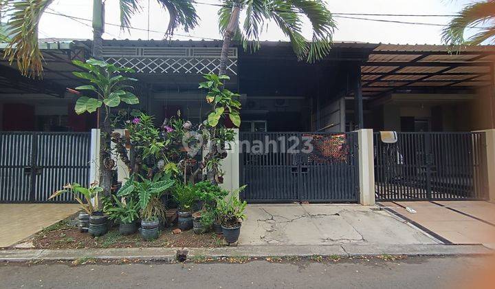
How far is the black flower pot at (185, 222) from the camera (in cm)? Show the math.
Edge pixels: (185, 211), (185, 230)
Actual span ≈ 35.7 cm
Span in the image = 230 - 211 = 19 px
Focal length ≈ 270 px
Depth = focal length × actual span / span in the image = 270 × 35.7 / 19 = 507.3 cm
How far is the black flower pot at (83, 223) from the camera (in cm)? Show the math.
Edge pixels: (83, 212), (83, 232)
Actual span ≈ 36.9 cm
Span in the image = 232 - 212 = 20 px
Depth = focal length × actual span / span in the image = 270 × 36.9 / 20 = 498.1 cm
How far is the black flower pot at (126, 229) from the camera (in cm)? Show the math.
Edge pixels: (118, 228), (137, 228)
Actual span ≈ 33.9 cm
Span in the image = 137 - 118 = 19 px
Depth = focal length × actual span / span in the image = 270 × 33.9 / 19 = 481.7 cm
